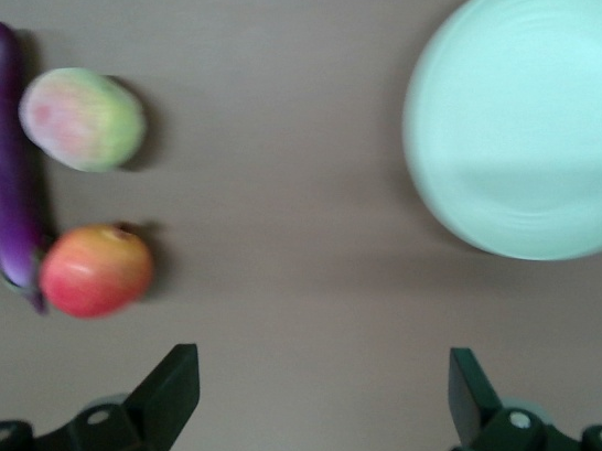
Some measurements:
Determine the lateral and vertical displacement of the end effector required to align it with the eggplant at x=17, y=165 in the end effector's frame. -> 267 millimetres to the left, then 66 millimetres up
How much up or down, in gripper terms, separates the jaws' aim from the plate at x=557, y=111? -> 110 millimetres up
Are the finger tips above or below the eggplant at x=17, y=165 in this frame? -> below
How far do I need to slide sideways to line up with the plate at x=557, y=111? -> 176 millimetres to the right
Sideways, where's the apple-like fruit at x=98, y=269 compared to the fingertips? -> 177 millimetres to the left
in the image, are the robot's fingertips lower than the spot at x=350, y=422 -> no
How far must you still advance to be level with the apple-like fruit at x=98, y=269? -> 150 millimetres
